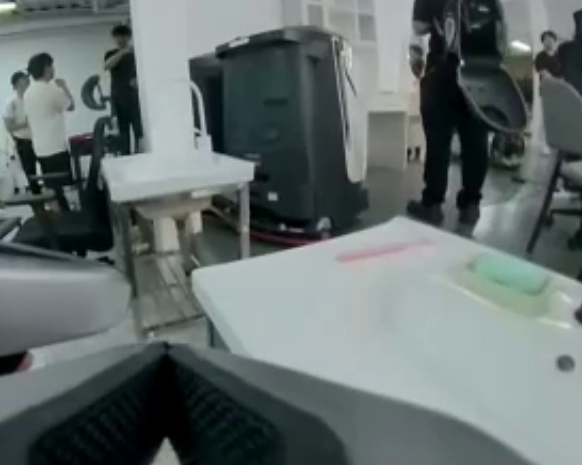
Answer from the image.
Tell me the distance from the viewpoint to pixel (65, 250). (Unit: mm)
1295mm
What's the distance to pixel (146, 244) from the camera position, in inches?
81.2in
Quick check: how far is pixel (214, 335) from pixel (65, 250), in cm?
131.3cm
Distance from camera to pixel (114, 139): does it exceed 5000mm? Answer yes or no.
No
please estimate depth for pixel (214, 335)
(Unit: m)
0.415m
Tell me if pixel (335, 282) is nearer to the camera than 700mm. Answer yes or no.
Yes
